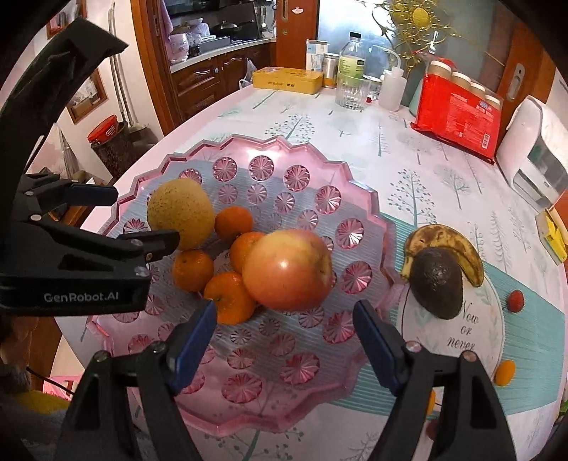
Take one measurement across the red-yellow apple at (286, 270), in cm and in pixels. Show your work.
Real size ~ 5.8 cm
Endpoints: (283, 229), (290, 311)
Size in the image = sqrt((290 - 283)**2 + (311 - 229)**2) = 82 px
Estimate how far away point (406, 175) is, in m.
0.307
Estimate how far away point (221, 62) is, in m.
1.102
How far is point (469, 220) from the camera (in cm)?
26.5
